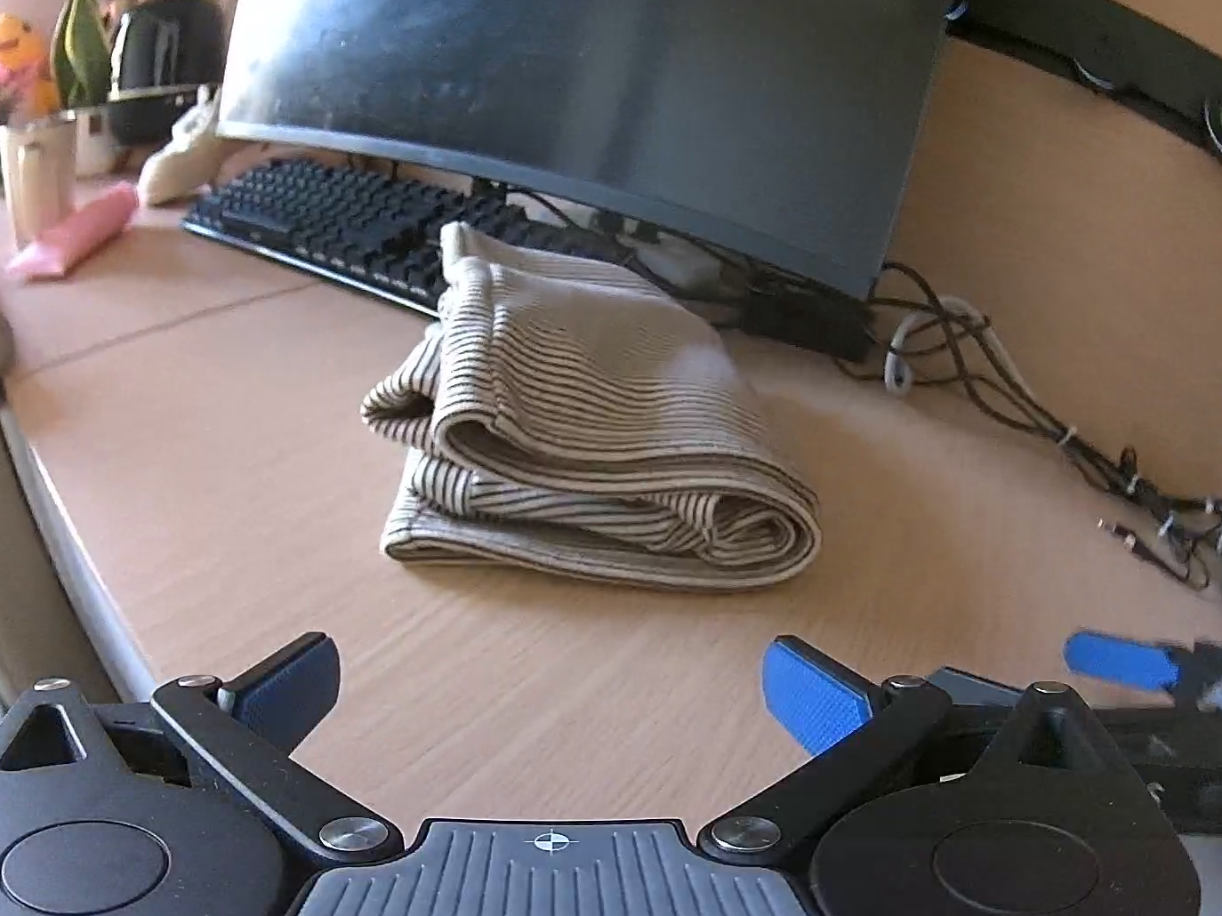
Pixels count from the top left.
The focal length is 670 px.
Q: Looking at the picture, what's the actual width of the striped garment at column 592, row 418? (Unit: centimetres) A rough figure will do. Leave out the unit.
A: 15
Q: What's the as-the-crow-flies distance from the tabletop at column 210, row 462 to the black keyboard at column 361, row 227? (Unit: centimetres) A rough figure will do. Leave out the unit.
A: 28
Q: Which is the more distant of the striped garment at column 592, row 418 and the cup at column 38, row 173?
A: cup
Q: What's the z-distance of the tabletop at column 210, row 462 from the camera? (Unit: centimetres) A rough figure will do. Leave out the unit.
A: 29
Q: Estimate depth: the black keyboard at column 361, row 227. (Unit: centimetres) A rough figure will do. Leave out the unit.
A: 49
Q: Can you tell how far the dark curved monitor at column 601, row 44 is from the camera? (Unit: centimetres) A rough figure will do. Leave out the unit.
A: 37
